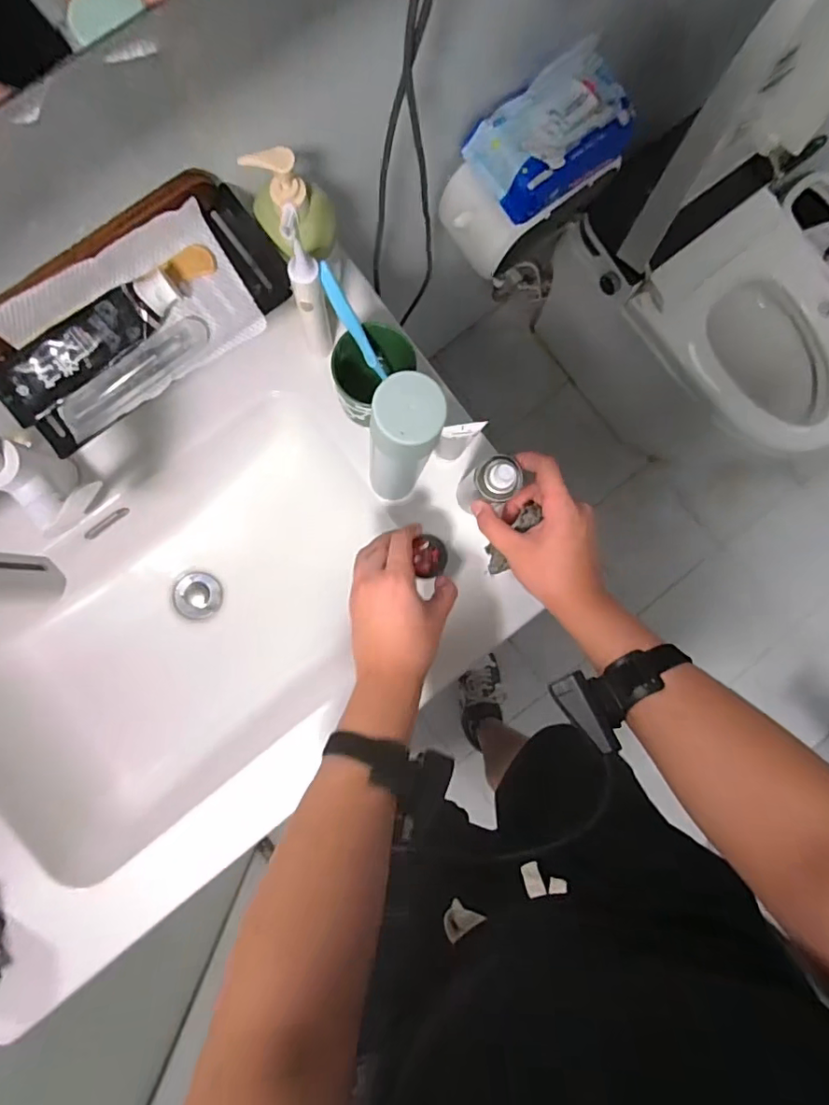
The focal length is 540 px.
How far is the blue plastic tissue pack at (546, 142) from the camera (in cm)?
65.5
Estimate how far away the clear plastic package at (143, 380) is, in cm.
46.7
